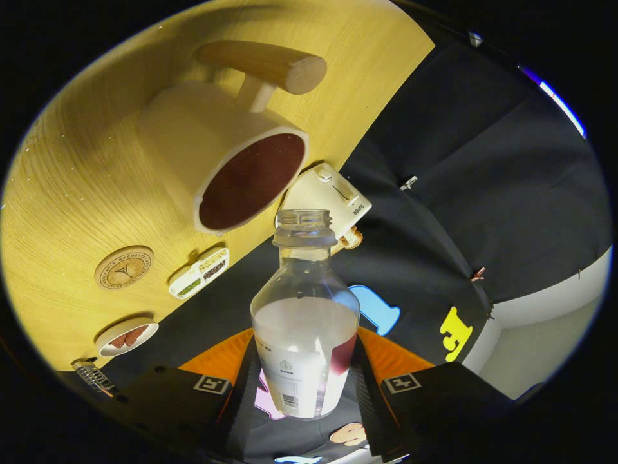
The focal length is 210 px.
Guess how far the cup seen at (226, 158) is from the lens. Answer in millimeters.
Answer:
The cup seen at (226, 158) sits about 66 mm away.
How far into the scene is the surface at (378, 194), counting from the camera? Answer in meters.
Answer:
Approximately 1.028 m.
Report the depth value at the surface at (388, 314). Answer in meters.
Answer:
Close to 0.769 m.
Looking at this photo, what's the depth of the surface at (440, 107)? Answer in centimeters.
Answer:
Approximately 66.5 cm.
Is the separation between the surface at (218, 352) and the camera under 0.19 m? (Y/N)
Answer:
Y
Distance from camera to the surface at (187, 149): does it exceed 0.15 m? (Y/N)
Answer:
N
